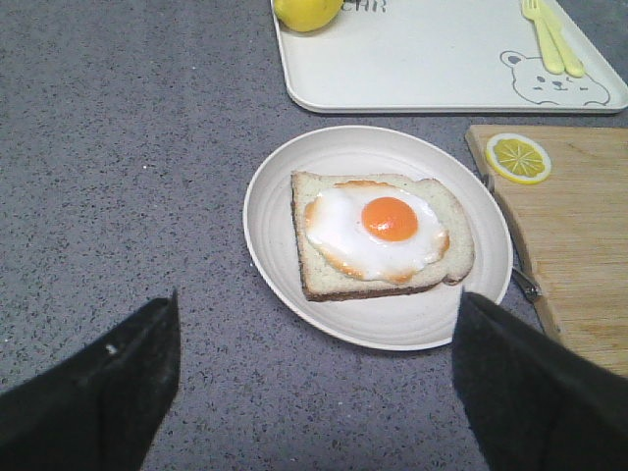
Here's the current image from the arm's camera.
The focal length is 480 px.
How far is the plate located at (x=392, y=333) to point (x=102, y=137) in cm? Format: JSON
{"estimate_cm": 27.6}
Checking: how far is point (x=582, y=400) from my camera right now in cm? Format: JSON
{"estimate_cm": 6.8}
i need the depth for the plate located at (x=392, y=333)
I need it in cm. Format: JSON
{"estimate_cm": 32.2}
